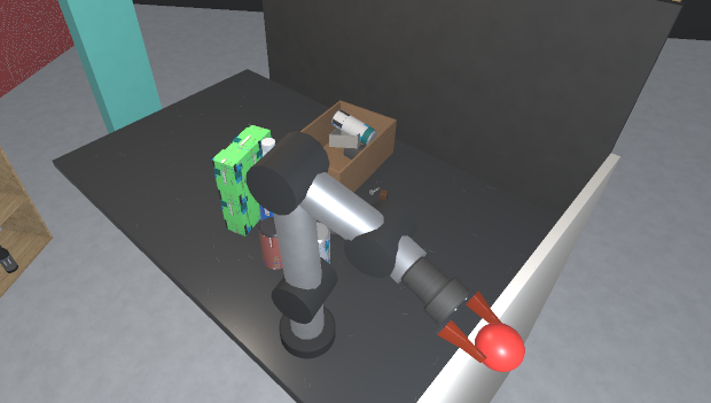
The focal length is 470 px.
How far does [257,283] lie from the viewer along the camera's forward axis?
1.085m

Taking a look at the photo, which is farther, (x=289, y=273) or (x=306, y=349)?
(x=306, y=349)

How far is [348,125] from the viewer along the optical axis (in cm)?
136.8

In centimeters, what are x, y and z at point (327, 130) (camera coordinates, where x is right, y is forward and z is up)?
(-9.0, 145.7, 22.3)

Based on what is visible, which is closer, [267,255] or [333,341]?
[333,341]

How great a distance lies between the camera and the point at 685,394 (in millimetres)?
1787

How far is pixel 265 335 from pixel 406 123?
0.922 meters

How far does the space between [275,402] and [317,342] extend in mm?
868

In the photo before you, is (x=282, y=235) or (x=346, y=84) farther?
(x=346, y=84)

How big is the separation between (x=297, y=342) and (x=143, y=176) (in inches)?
29.53

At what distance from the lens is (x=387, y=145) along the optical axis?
140.3cm

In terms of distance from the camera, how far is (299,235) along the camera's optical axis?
2.455 feet

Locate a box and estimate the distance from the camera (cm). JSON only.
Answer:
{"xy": [234, 176], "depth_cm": 105.1}

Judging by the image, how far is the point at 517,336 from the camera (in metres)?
0.706

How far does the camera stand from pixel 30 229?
214.1 cm

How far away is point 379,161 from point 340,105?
0.227 m

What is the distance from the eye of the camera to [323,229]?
1.053 meters

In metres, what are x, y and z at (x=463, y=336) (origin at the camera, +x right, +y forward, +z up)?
(0.154, 0.701, -0.195)

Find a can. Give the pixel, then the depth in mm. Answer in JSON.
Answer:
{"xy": [353, 126], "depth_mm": 1363}
